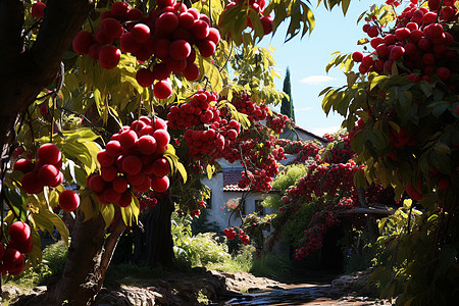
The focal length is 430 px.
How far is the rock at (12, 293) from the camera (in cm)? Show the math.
Endpoints: (0, 294), (21, 294)
Real size ≈ 39.7 cm
Apparent size = 21 - 0 = 21 px
Depth = focal length * real size / apparent size = 430 * 39.7 / 21 = 812.9 cm
